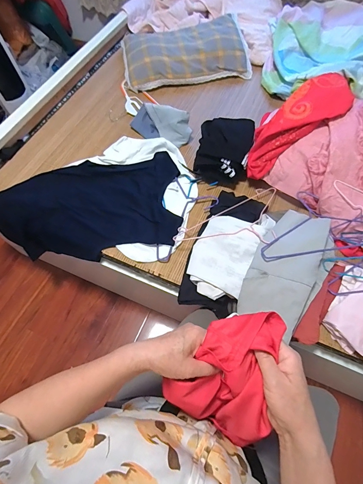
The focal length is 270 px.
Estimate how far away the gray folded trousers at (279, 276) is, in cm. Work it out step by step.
Edges: (300, 213), (241, 314)
True span ≈ 29.0 cm
Span in the image = √((300 - 241)² + (314 - 213)²) = 117 px
Depth = focal length × true span / span in the image = 270 × 29.0 / 117 = 66.9 cm
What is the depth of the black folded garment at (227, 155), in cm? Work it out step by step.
Edges: (224, 118), (224, 185)
True span ≈ 22.4 cm
Span in the image = 185 - 118 = 67 px
Depth = focal length × true span / span in the image = 270 × 22.4 / 67 = 90.3 cm
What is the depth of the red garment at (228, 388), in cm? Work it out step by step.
Edges: (239, 314), (240, 447)
True span ≈ 20.0 cm
Span in the image = √((240 - 239)² + (447 - 314)²) = 133 px
Depth = focal length × true span / span in the image = 270 × 20.0 / 133 = 40.6 cm
